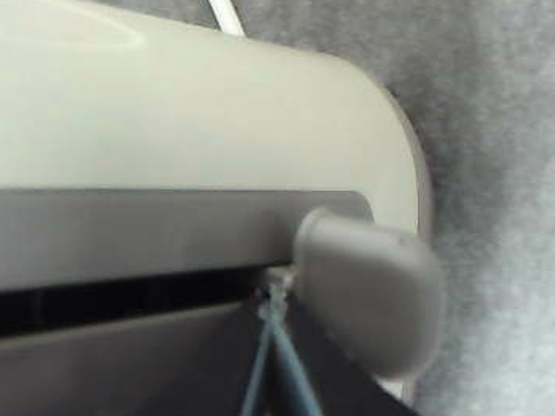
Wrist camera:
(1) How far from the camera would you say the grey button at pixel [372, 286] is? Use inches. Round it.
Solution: 5 inches.
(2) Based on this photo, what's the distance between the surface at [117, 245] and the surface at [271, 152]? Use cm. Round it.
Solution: 4 centimetres.
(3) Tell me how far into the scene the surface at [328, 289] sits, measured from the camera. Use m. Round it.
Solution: 0.13 metres.
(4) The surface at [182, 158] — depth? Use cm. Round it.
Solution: 11 centimetres.
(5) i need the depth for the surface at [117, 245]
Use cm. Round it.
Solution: 10 centimetres.
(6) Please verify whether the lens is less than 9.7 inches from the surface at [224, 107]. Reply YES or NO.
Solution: YES.
